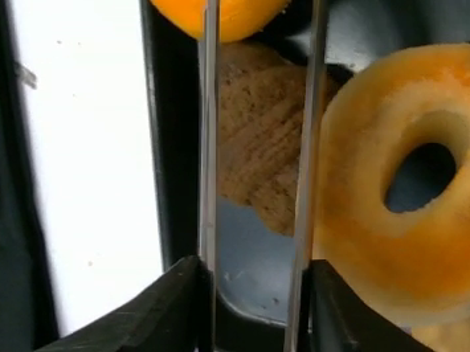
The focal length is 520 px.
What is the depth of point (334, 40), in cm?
22.6
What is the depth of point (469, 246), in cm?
15.4
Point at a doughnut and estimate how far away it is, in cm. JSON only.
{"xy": [436, 262], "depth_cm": 15.7}
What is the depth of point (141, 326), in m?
0.093
